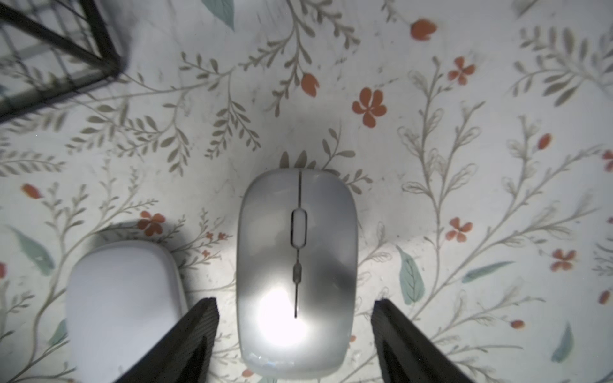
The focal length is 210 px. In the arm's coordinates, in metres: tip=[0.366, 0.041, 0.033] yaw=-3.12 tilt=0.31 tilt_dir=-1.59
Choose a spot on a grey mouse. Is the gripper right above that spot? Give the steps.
Grey mouse: pixel (297, 248)
Where the gripper would land: (299, 306)
Error right in the picture ≈ -0.001 m
Error up in the picture ≈ 0.026 m
Picture right, in the arm's axes = (cos(yaw), sin(yaw)) = (cos(-3.12), sin(-3.12)) = (-1.000, -0.022)
Picture up, in the arm's axes = (-sin(yaw), cos(yaw)) = (0.022, -1.000)
Move = error right * picture right + error up * picture up = -0.001 * (-1.000, -0.022) + 0.026 * (0.022, -1.000) = (0.002, -0.026) m
Goal = tip + move = (0.366, 0.041) + (0.002, -0.026) = (0.368, 0.015) m
Length of the move = sqrt(0.002^2 + (-0.026)^2) = 0.026 m
Lined up (within 0.02 m)? 0.026 >= 0.02, so no
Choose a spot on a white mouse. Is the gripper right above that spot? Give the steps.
White mouse: pixel (126, 305)
Where the gripper would land: (299, 306)
Error right in the picture ≈ -0.083 m
Error up in the picture ≈ -0.004 m
Picture right, in the arm's axes = (cos(yaw), sin(yaw)) = (cos(-3.12), sin(-3.12)) = (-1.000, -0.022)
Picture up, in the arm's axes = (-sin(yaw), cos(yaw)) = (0.022, -1.000)
Move = error right * picture right + error up * picture up = -0.083 * (-1.000, -0.022) + (-0.004) * (0.022, -1.000) = (0.083, 0.006) m
Goal = tip + move = (0.366, 0.041) + (0.083, 0.006) = (0.449, 0.047) m
Length of the move = sqrt(0.083^2 + 0.006^2) = 0.083 m
Lined up (within 0.02 m)? 0.083 >= 0.02, so no
